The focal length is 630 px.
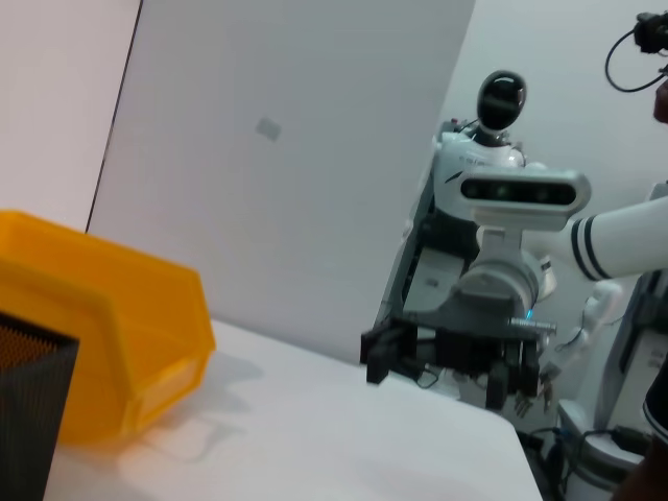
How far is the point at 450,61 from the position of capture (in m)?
0.771

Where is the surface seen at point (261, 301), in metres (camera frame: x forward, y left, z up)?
(0.833, 0.086, -0.063)

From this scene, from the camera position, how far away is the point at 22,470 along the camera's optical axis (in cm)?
33.7

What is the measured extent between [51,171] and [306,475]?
0.462 meters

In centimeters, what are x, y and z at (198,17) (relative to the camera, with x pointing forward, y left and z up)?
(79.1, 15.8, 29.2)

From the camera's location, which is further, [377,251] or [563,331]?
[563,331]

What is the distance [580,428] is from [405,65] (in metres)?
2.109

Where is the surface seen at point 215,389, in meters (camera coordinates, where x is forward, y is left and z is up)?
(0.615, 0.107, -0.132)

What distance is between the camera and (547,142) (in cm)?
244.4

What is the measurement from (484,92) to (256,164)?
1445 mm

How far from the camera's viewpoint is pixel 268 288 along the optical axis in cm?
82.9

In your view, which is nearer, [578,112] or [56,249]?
[56,249]

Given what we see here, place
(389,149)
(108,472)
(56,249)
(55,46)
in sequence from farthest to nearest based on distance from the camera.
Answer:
(389,149), (55,46), (56,249), (108,472)

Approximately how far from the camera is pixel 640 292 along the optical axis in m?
2.539

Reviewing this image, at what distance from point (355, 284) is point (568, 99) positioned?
192.2 centimetres

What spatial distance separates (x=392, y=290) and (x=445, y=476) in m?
1.893

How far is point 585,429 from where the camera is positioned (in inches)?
97.16

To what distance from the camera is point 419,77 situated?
0.777m

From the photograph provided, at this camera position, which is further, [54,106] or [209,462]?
[54,106]

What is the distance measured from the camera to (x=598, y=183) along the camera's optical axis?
245.3cm

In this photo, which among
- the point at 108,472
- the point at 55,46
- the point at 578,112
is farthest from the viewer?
the point at 578,112

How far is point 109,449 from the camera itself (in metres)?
0.460

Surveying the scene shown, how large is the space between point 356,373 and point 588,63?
2.053m
